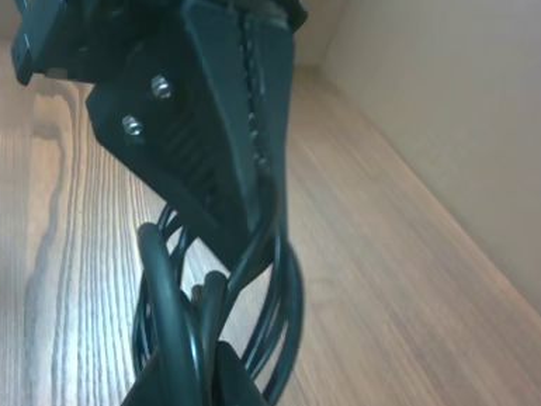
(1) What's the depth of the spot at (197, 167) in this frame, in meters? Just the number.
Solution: 0.141
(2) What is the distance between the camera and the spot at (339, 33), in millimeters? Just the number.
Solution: 1060
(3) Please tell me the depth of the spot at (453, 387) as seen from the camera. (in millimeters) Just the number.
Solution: 542
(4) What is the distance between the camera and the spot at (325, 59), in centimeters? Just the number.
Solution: 110.4
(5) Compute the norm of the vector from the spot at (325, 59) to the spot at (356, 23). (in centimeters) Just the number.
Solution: 11.7
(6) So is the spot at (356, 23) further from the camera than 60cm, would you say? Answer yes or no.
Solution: Yes
